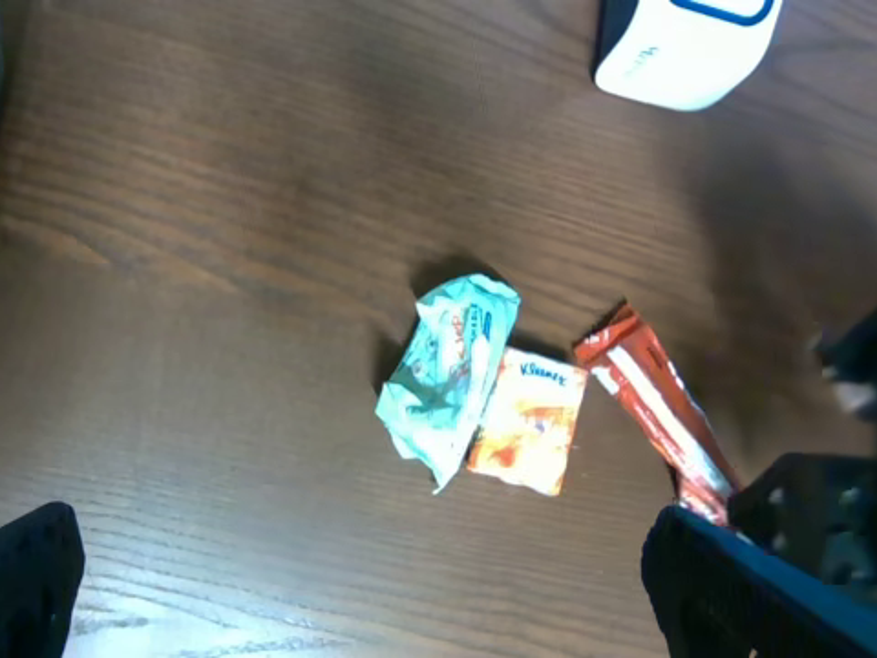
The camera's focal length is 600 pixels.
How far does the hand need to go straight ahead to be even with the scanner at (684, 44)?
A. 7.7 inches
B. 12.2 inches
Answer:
B.
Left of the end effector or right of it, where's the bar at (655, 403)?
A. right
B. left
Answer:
A.
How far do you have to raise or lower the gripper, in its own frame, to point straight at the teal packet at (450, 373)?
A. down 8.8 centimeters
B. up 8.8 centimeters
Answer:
A.
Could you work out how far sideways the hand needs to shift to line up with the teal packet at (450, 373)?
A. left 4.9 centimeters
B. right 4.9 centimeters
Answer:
B.
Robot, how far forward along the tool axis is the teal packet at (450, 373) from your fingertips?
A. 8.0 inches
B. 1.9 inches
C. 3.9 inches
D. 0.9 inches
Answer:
A.
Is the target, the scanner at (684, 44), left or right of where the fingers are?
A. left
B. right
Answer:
B.
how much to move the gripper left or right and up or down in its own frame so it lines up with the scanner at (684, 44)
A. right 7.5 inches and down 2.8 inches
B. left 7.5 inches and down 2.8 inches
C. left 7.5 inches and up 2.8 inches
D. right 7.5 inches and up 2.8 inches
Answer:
D.
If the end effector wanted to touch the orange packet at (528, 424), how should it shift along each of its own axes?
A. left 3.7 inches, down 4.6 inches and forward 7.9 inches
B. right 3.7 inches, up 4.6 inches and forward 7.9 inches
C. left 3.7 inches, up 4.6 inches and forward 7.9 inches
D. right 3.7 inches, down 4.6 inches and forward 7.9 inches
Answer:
D.
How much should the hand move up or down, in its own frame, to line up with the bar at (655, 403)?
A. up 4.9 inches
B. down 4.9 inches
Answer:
B.
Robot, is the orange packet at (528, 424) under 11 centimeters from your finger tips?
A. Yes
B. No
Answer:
B.
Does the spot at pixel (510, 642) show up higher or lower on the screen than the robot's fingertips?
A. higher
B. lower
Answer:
B.
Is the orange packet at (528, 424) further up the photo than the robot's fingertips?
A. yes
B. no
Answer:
A.
